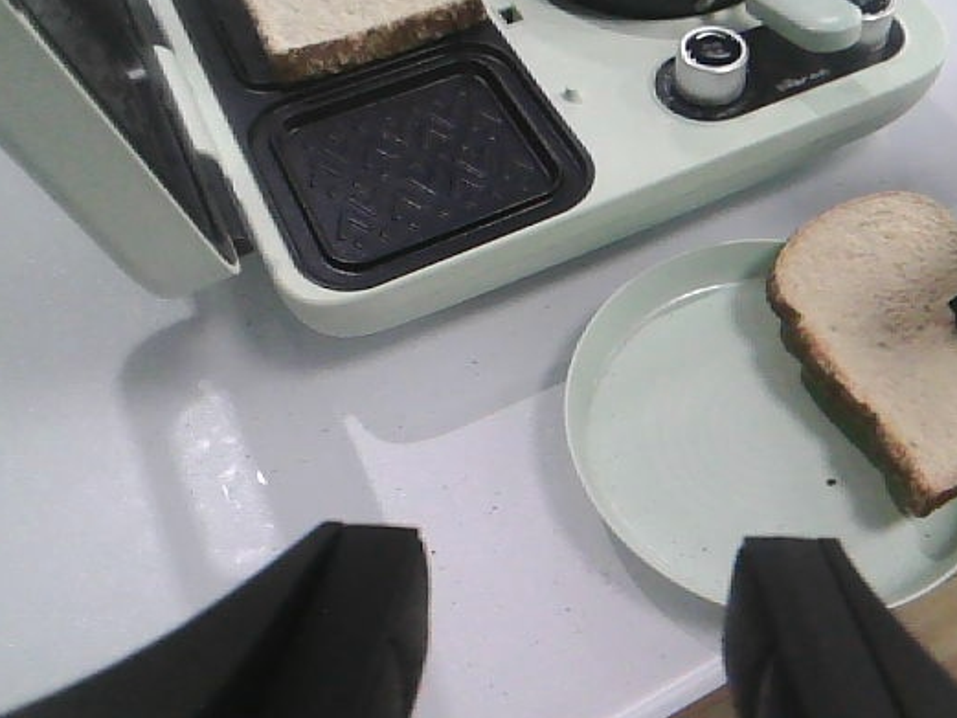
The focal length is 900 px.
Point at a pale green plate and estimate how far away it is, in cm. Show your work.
Position in the image: (702, 445)
Edges: (611, 297), (900, 603)
Span in the image = √((900 - 611)² + (603 - 297)²) = 421 px
Actual span ≈ 17.6 cm
Distance from the camera = focal length · actual span / span in the image = 900 · 17.6 / 421 = 37.6 cm
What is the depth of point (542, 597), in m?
0.36
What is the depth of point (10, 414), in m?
0.40
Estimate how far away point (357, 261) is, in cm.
37.8
